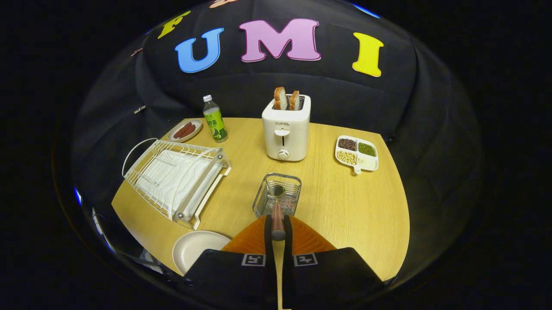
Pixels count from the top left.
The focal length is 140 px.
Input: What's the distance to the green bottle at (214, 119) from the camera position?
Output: 17.2 inches
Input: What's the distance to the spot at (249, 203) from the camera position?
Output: 12.8 inches
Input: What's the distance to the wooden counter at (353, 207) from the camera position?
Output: 11.6 inches
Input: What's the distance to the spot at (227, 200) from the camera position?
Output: 13.1 inches
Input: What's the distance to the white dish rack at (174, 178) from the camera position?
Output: 15.0 inches
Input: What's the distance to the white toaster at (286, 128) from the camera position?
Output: 13.4 inches
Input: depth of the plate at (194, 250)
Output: 8.6 inches
